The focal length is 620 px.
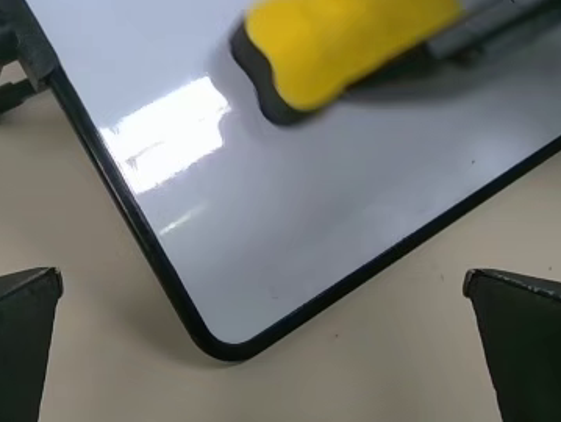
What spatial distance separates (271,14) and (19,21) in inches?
2.73

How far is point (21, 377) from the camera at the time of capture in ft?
0.263

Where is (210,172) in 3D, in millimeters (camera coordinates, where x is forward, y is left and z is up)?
(170, 20, 11)

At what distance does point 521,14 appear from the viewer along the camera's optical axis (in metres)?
0.187

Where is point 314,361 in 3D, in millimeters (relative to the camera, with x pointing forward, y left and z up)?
(194, -10, -47)

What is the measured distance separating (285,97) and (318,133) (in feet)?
0.052

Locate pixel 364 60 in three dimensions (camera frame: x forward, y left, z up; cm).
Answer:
(18.7, -2.4, 4.4)

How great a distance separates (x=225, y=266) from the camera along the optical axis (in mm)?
167

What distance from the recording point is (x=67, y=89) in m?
0.161

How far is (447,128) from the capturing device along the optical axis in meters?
0.198

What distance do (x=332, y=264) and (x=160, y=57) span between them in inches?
3.00

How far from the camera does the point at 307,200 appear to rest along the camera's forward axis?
180mm

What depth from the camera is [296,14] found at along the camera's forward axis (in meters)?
0.180

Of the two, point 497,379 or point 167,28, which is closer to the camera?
point 497,379

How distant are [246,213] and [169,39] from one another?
0.054 metres

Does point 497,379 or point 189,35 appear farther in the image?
point 189,35

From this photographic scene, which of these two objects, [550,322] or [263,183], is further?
[263,183]

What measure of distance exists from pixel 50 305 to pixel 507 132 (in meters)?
0.159

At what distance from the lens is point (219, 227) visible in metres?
0.169

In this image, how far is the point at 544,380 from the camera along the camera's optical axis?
84 millimetres

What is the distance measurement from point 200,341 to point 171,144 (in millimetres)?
54
